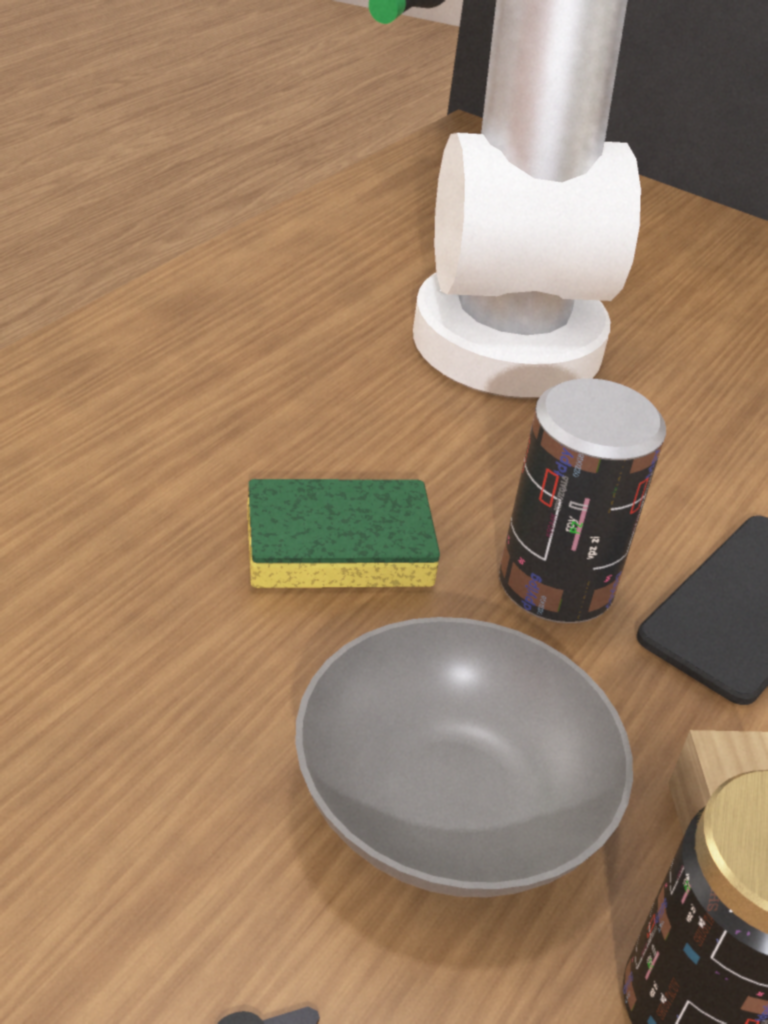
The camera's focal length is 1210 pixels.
Q: So how far away from us is the spot at pixel (213, 368) in this picture, in cm?
A: 81.6 cm.
Q: Could you check if the spot at pixel (26, 290) is closer to the camera than 100 cm?
A: No.
Q: What's the spatial distance between the can at pixel (579, 498) and the spot at pixel (331, 846), in cm?
A: 20.7 cm.
